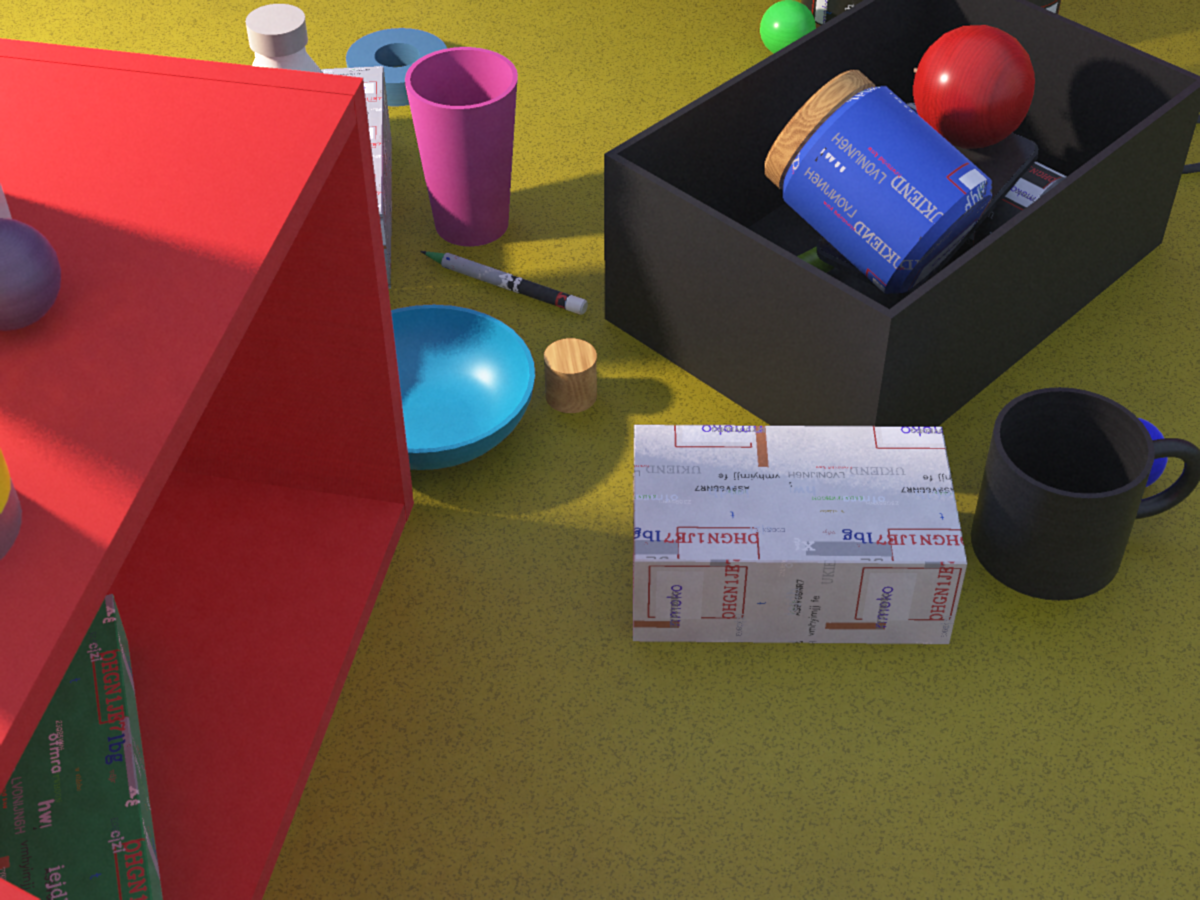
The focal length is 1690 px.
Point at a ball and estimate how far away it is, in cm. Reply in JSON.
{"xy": [785, 24], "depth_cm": 119.9}
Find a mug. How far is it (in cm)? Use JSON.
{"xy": [1074, 457], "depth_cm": 89.3}
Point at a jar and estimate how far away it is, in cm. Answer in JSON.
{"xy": [877, 181], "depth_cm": 89.6}
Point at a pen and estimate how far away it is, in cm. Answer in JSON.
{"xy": [509, 282], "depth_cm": 103.6}
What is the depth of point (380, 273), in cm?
79.3
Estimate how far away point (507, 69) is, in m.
1.025
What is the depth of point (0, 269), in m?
0.583
